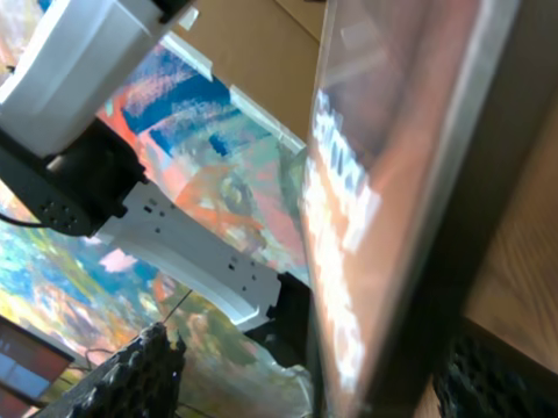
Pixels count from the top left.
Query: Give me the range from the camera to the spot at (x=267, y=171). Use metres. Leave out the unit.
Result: 1.016
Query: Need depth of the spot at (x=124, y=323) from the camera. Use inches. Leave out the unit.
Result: 60.6
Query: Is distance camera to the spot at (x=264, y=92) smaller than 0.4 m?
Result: no
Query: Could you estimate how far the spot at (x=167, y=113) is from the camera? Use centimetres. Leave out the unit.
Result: 95.3
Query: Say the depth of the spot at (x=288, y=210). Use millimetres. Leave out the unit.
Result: 1085
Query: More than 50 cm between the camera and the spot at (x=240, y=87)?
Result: yes
